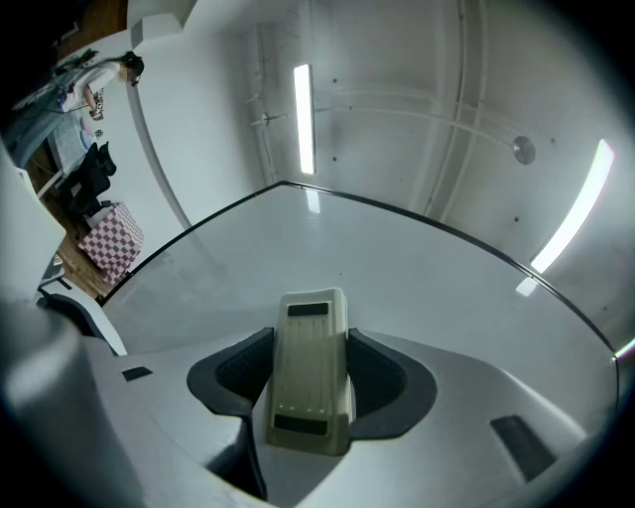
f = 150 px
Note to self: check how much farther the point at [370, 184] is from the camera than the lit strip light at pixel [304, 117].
65.4 centimeters

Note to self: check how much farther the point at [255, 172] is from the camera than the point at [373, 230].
216.6 centimeters

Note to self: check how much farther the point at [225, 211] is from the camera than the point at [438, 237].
10.7 centimeters

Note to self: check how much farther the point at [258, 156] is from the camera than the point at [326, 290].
218.0 centimeters

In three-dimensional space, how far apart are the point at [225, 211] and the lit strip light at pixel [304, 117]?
155.1 centimeters

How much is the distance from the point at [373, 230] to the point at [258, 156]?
290.1 centimeters

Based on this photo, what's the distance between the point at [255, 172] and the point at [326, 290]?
293.9 centimeters

